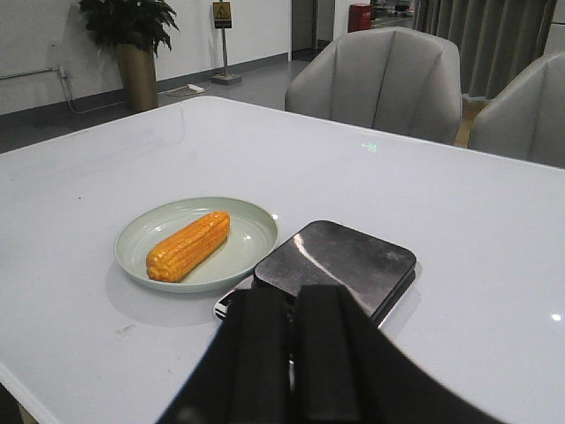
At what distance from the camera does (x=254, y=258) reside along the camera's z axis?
0.525m

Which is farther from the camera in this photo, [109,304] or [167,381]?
[109,304]

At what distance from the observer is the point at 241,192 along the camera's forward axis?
2.282 ft

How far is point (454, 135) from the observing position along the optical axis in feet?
3.395

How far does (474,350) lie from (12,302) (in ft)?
1.557

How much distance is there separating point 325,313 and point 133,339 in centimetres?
36.9

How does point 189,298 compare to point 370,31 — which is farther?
point 370,31

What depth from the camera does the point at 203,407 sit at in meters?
0.077

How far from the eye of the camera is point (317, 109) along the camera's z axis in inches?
49.19

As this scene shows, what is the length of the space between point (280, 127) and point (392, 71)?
16.37 inches

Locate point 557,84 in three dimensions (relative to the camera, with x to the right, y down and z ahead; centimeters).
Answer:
(61.4, -28.5, 97.6)

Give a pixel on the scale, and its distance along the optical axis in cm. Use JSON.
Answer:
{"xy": [340, 262], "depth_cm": 46.8}

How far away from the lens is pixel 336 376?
0.291ft

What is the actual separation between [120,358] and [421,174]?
555mm

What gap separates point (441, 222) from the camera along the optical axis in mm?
611

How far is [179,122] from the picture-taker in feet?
3.304

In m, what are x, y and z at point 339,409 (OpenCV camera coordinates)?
(0.011, 0.036, 0.081)

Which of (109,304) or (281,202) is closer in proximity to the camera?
(109,304)
